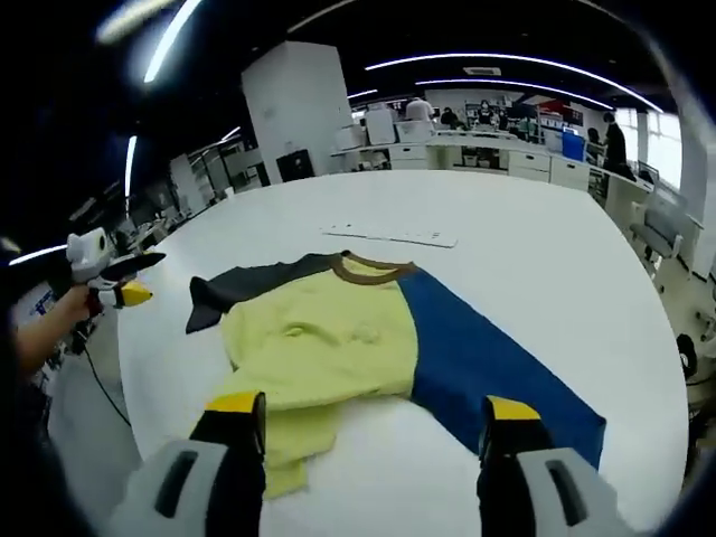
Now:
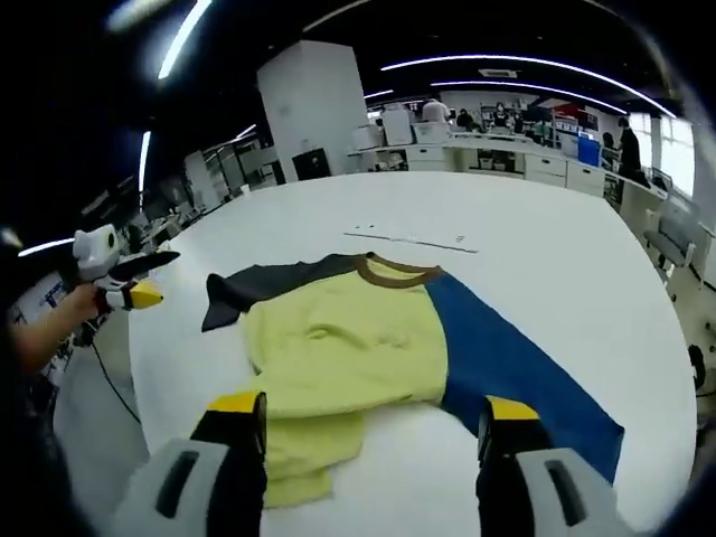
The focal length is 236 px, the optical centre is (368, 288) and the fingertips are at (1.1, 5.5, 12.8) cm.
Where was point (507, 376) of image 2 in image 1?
[478, 368]
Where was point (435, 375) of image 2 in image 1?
[404, 368]
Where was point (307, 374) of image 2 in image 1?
[280, 369]
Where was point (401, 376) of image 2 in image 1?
[371, 370]
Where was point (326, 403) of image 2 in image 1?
[300, 397]
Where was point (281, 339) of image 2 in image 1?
[259, 338]
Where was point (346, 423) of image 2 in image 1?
[318, 416]
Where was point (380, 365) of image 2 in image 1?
[352, 360]
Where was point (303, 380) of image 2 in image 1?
[277, 375]
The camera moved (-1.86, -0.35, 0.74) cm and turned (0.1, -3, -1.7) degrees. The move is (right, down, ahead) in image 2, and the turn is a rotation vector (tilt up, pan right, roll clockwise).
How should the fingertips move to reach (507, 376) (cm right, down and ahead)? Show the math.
Match in image 1: (478, 368)
Lens distortion: too large to triangulate
Depth ≈ 18.9 cm
Right of the camera ≈ 13.4 cm
Down from the camera ≈ 8.5 cm
From the fingertips = (right, down, depth) - fingertips = (13.4, 8.5, 18.9) - (1.1, 5.5, 12.8) = (12.3, 3.0, 6.1) cm
Between the fingers? no
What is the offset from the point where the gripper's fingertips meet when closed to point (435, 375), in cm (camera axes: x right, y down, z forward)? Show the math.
Match in image 1: (404, 368)
Lens distortion: too large to triangulate
Depth ≈ 20.1 cm
Right of the camera ≈ 6.2 cm
Down from the camera ≈ 8.0 cm
From the fingertips = (right, down, depth) - fingertips = (6.2, 8.0, 20.1) - (1.1, 5.5, 12.8) = (5.1, 2.5, 7.3) cm
Between the fingers? no
